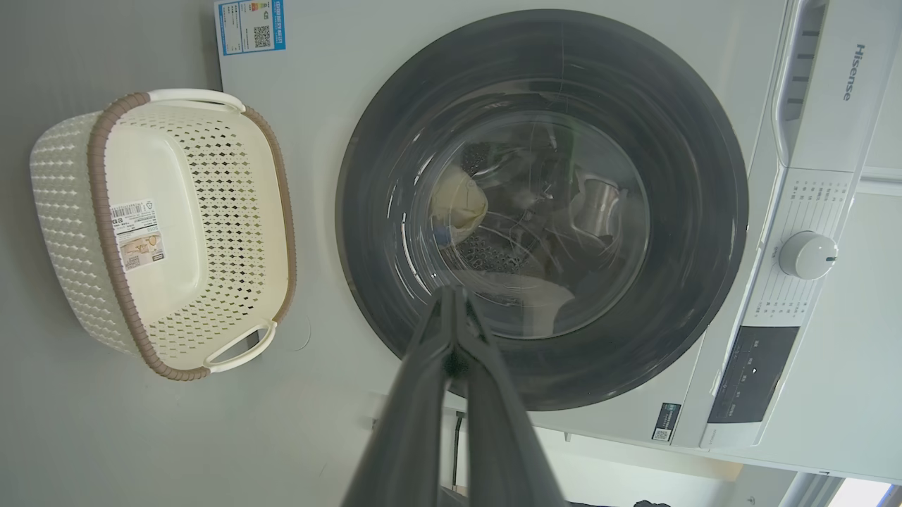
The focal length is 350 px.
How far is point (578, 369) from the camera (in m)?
0.443
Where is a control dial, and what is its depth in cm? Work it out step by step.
Pixel: (807, 255)
Edge pixels: (799, 278), (815, 232)
Span in the image = √((815 − 799)² + (278 − 232)²) = 49 px
Actual span ≈ 5.2 cm
Depth = focal length × actual span / span in the image = 350 × 5.2 / 49 = 37.1 cm
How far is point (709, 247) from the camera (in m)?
0.382
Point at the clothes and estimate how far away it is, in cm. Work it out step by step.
Pixel: (458, 203)
Edge pixels: (432, 227), (476, 184)
Span in the image = √((476 − 432)² + (227 − 184)²) = 62 px
Actual span ≈ 9.1 cm
Depth = focal length × actual span / span in the image = 350 × 9.1 / 62 = 51.4 cm
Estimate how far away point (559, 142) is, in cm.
42.4
